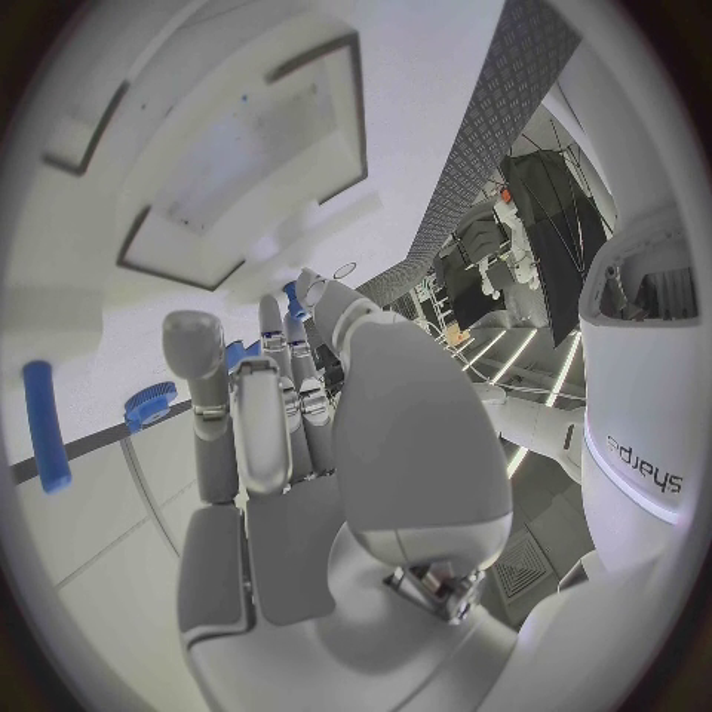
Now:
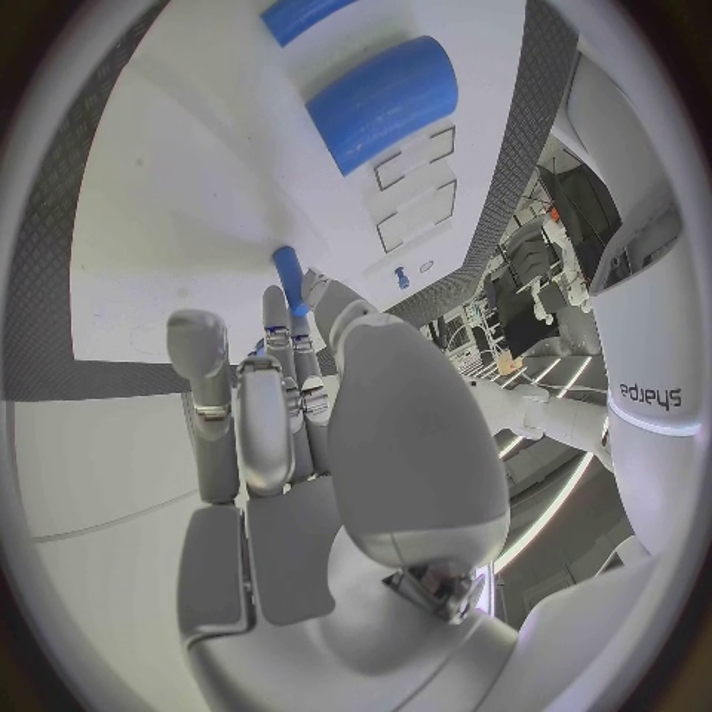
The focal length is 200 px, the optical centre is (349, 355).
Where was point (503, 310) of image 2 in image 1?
[451, 285]
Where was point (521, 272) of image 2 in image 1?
[470, 250]
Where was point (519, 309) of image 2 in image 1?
[467, 284]
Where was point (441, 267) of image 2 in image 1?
[374, 266]
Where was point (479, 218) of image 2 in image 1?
[433, 198]
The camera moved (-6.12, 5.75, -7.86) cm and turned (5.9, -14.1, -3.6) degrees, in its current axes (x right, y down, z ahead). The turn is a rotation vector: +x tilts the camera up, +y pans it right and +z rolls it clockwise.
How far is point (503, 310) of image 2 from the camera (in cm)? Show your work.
In image 1: (451, 285)
Lens distortion: too large to triangulate
Depth by eye ≈ 208.5 cm
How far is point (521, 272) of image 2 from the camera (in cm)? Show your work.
In image 1: (470, 250)
Lens distortion: too large to triangulate
Depth by eye ≈ 127.1 cm
